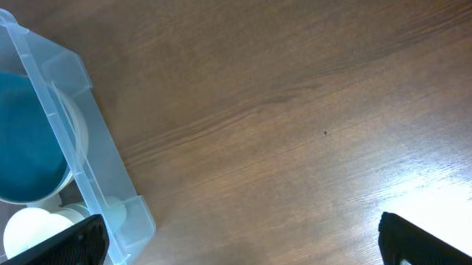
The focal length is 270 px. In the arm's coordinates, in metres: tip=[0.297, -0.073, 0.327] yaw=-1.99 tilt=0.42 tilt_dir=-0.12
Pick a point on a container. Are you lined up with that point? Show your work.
Container: at (67, 84)
Where the gripper would land: (266, 147)
Offset right in the image ≈ -0.306 m
Offset up in the image ≈ 0.098 m
Image right, in the arm's axes = (cos(yaw), sin(yaw)) = (cos(-1.99), sin(-1.99)) = (-0.407, -0.913)
Image up, in the arm's axes = (-sin(yaw), cos(yaw)) = (0.913, -0.407)
Move = offset right × image right + offset up × image up = -0.306 × (-0.407, -0.913) + 0.098 × (0.913, -0.407) = (0.214, 0.239) m
Target = tip + move = (0.297, -0.073) + (0.214, 0.239) = (0.511, 0.166) m
Distance to move = √(0.214² + 0.239²) = 0.321 m
Lined up (within 0.02 m)? 0.321 ≥ 0.02, so no
